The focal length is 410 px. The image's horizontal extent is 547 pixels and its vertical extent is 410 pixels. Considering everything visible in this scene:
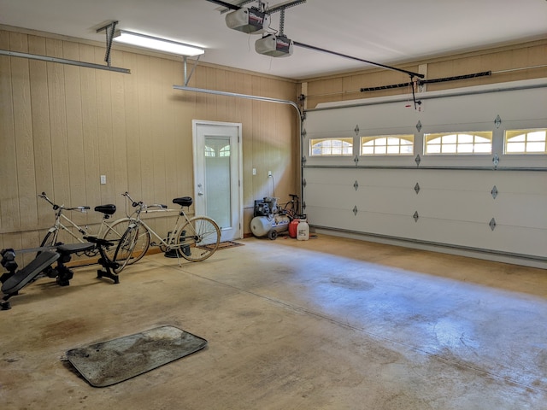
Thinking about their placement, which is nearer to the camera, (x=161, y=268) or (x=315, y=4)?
(x=315, y=4)

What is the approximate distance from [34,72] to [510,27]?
5.67 metres

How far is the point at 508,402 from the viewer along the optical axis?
8.15ft

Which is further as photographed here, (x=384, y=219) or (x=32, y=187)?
(x=384, y=219)

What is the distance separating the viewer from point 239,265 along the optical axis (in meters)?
5.66

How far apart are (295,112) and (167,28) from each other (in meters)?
3.83

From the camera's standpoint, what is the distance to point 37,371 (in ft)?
9.27

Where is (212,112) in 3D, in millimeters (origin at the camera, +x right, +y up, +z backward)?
(-1005, 1526, -6816)

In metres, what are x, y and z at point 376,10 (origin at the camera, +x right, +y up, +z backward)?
(1.07, 2.02, -4.30)

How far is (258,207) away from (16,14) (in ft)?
14.5

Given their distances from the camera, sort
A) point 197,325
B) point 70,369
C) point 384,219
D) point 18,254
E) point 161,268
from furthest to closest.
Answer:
point 384,219
point 161,268
point 18,254
point 197,325
point 70,369

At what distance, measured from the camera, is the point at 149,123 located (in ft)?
19.9

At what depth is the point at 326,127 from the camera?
777cm

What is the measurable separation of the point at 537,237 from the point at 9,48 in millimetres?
6908

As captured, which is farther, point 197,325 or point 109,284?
point 109,284

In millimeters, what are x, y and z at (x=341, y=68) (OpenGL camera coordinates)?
(1175, 2357, -7164)

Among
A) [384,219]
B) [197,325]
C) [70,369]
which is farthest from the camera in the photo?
[384,219]

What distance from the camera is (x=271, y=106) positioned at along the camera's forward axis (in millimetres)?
7836

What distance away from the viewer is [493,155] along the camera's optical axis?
5730 mm

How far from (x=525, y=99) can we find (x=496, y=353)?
3756 millimetres

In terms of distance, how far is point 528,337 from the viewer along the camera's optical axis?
3389 mm

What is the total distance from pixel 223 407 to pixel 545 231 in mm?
4905

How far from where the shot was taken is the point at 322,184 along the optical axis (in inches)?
312
